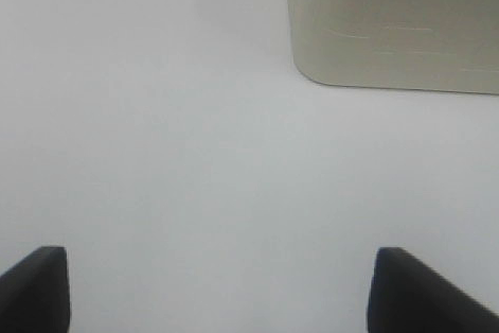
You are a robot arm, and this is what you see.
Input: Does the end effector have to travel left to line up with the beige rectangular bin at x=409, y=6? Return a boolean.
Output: False
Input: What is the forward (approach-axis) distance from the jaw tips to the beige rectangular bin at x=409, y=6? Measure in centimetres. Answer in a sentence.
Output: Only counting the approach direction, the beige rectangular bin at x=409, y=6 is forward of the fingertip plane by 28.0 cm.
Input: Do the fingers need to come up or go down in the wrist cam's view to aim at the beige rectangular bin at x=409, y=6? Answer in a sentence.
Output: In the camera picture, the jaws need to travel toward the beige rectangular bin at x=409, y=6 by going up.
